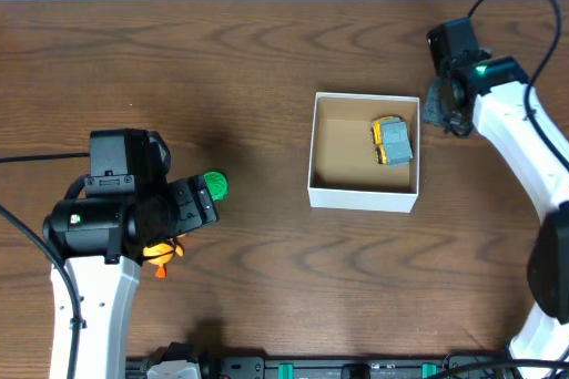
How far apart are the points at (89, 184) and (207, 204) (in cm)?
16.8
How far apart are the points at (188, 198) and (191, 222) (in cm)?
2.9
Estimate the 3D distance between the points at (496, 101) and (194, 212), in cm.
38.3
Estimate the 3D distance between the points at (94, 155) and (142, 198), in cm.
7.0
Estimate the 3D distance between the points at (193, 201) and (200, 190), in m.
0.029
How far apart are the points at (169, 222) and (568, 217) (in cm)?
42.9
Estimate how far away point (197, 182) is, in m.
0.659
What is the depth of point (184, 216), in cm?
63.3
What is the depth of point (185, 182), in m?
0.633
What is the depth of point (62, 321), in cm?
42.2
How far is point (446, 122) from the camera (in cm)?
78.2
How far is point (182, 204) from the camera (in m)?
0.633
